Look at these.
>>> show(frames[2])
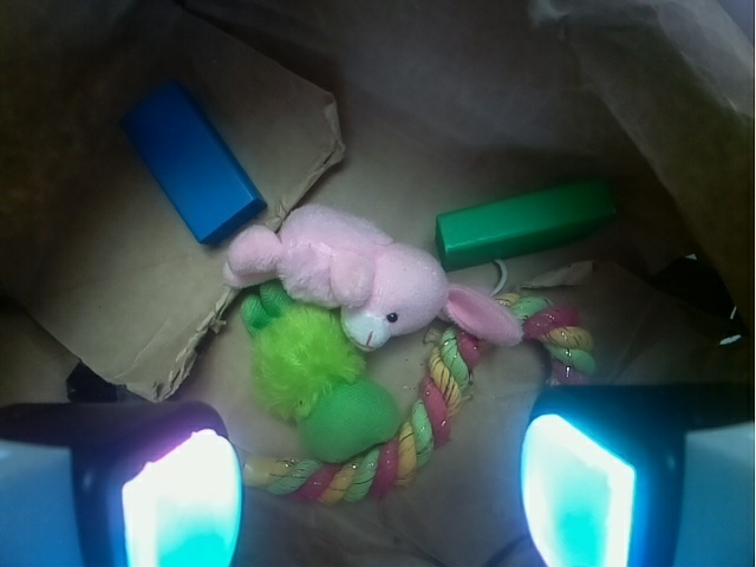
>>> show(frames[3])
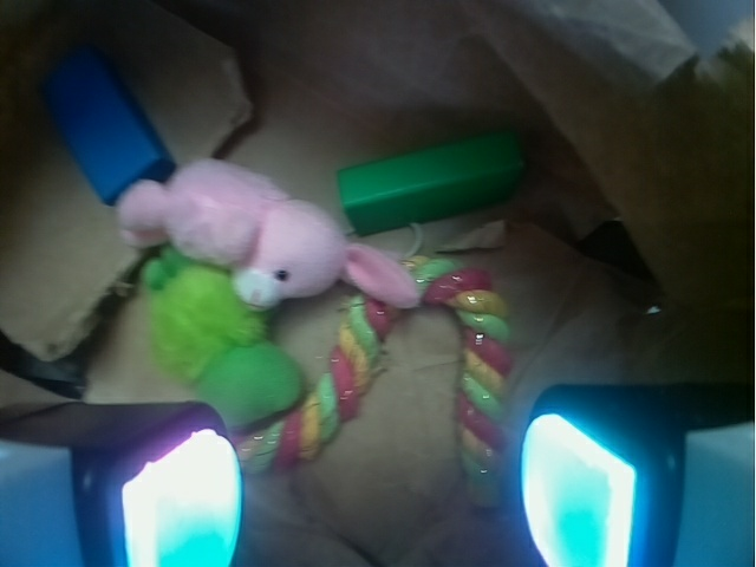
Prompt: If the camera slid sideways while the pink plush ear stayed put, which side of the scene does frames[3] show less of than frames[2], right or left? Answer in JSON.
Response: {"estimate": "left"}

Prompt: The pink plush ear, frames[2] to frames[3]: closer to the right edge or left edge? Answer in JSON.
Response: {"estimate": "left edge"}

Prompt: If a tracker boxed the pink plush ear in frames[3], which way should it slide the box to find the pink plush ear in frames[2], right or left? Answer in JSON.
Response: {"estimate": "right"}

